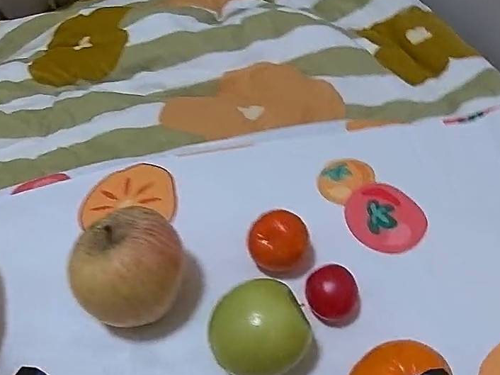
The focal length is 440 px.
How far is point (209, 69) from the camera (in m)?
0.72
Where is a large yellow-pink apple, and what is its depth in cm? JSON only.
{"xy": [127, 274], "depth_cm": 22.8}
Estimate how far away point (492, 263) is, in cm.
25.8
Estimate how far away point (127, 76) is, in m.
0.77
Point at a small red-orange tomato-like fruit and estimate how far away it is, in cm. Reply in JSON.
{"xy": [278, 240], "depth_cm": 26.1}
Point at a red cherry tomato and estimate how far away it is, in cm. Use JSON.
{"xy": [332, 290], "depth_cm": 24.3}
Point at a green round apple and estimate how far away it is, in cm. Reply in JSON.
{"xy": [258, 329], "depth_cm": 21.3}
